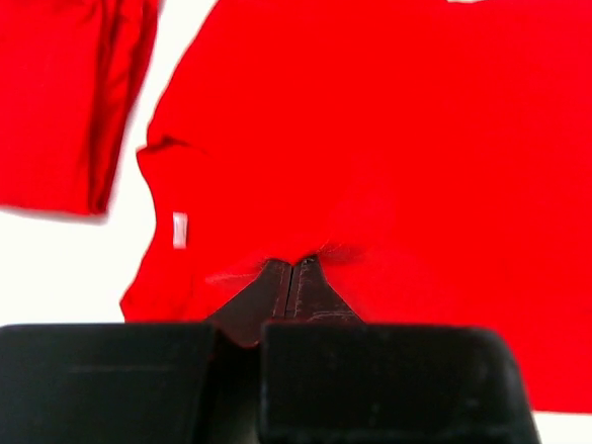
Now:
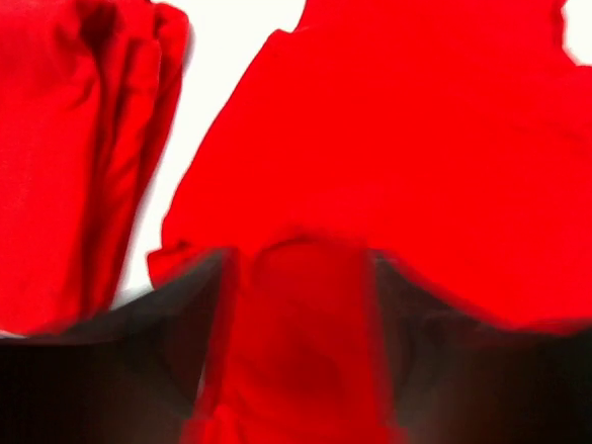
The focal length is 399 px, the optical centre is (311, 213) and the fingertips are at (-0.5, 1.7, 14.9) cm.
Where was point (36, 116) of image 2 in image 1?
[53, 31]
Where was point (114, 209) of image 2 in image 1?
[111, 112]
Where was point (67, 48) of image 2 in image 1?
out of view
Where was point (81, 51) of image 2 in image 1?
out of view
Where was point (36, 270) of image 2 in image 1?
[54, 154]
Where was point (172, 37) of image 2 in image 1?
out of view
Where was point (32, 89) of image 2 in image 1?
[51, 9]
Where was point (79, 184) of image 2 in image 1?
[87, 82]
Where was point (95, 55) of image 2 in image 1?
out of view
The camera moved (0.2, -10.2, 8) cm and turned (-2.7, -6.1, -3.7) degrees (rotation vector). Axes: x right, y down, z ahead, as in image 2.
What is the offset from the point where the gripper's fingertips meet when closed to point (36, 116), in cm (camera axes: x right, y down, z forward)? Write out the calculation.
In image 1: (53, 31)
Lens distortion: small
With the camera's turn undone = (53, 31) rotated by (2.7, 6.1, 3.7) degrees = (117, 5)
Disparity in y = 5 − 116 = -111 px
Pixels from centre = 5 − 213 = -208 px
Depth = (focal length × move down − pixels from centre × move ahead) ÷ disparity = (399 × (-10.2) − (-208) × 8) ÷ (-111) = (-4069.8 − (-1664)) ÷ (-111) = -2405.8 ÷ (-111) = 21.7 cm
Right of the camera = (x − centre x) × depth ÷ focal length = (36 − 311) × 21.7 ÷ 399 = -15.0 cm
Down from the camera = (y − centre y) × depth ÷ focal length = (116 − 213) × 21.7 ÷ 399 = -5.3 cm
From the fingertips = (right, down, depth) − fingertips = (-15.0, -5.3, 21.7) − (-0.5, 1.7, 14.9) = (-14.5, -7.0, 6.8) cm
Between the fingers? no
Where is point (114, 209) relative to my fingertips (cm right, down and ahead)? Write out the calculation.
In image 1: (111, 112)
Lens distortion: small
With the camera's turn undone = (111, 112) rotated by (2.7, 6.1, 3.7) degrees = (167, 86)
Disparity in y = 86 − 209 = -123 px
Pixels from centre = 86 − 213 = -127 px
Depth = (focal length × move down − pixels from centre × move ahead) ÷ disparity = (399 × (-10.2) − (-127) × 8) ÷ (-123) = (-4069.8 − (-1016)) ÷ (-123) = -3053.8 ÷ (-123) = 24.8 cm
Right of the camera = (x − centre x) × depth ÷ focal length = (114 − 311) × 24.8 ÷ 399 = -12.2 cm
Down from the camera = (y − centre y) × depth ÷ focal length = (209 − 213) × 24.8 ÷ 399 = -0.2 cm
From the fingertips = (right, down, depth) − fingertips = (-12.2, -0.2, 24.8) − (-0.5, 1.7, 14.9) = (-11.7, -1.9, 9.9) cm
Between the fingers? no
